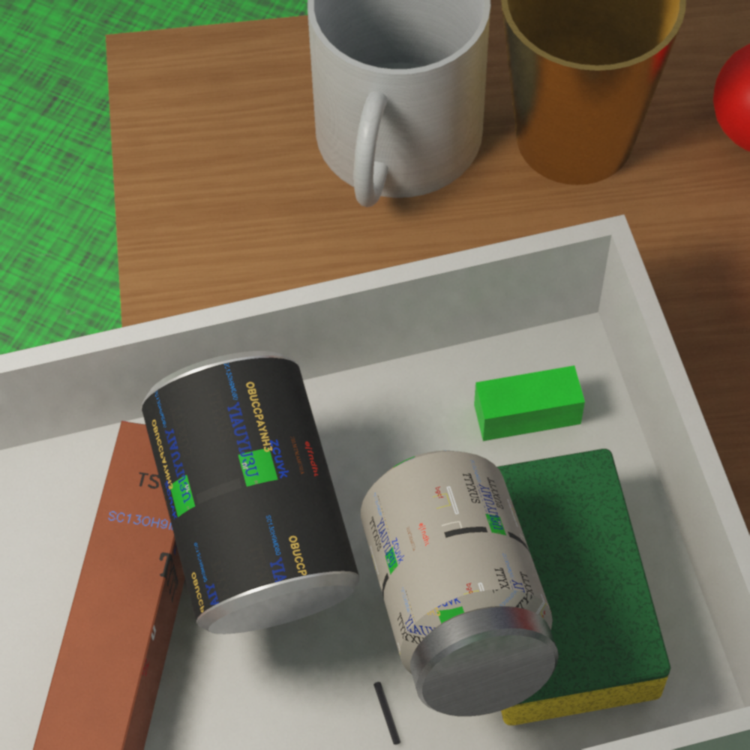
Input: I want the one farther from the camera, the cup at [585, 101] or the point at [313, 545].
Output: The cup at [585, 101].
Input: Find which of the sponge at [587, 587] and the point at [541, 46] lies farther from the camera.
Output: The point at [541, 46].
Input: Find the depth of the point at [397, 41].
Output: 1044 millimeters or so.
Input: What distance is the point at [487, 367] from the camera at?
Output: Roughly 965 millimeters.
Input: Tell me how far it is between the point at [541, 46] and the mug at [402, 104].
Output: About 107 millimeters, straight-line.
